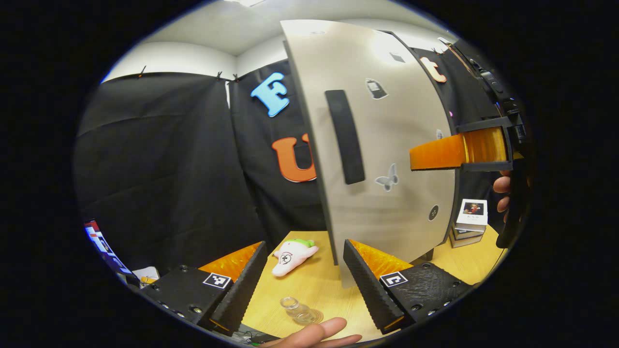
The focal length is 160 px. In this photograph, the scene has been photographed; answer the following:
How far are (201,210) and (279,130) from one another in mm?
651

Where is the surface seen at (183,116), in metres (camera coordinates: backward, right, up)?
(-0.568, -0.676, 0.362)

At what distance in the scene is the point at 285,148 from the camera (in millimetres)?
802

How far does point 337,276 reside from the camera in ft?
1.45

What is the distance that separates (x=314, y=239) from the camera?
73.7 centimetres

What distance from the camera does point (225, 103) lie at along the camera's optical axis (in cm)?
80.1

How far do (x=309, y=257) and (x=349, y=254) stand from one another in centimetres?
56.7

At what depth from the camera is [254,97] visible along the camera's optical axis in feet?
2.68

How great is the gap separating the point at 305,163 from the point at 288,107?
1.225 feet

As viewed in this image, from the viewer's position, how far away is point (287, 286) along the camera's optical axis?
421mm

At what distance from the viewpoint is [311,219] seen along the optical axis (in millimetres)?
836

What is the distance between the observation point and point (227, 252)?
0.72 metres

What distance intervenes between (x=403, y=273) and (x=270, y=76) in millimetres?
1100

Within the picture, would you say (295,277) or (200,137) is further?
(200,137)

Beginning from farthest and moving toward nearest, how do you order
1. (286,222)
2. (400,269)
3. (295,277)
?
(286,222)
(295,277)
(400,269)

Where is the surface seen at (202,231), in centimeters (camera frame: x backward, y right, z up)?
(-63.1, -56.0, -33.7)

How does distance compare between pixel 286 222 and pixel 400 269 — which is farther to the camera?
pixel 286 222

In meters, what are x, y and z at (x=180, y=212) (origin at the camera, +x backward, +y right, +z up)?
(-0.544, -0.630, -0.207)

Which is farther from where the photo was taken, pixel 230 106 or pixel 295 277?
pixel 230 106

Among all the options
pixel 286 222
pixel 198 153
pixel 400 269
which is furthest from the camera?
pixel 286 222

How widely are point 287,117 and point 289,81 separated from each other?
275 mm

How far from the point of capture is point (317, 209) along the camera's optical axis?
812 mm

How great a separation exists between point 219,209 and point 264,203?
27.6 centimetres
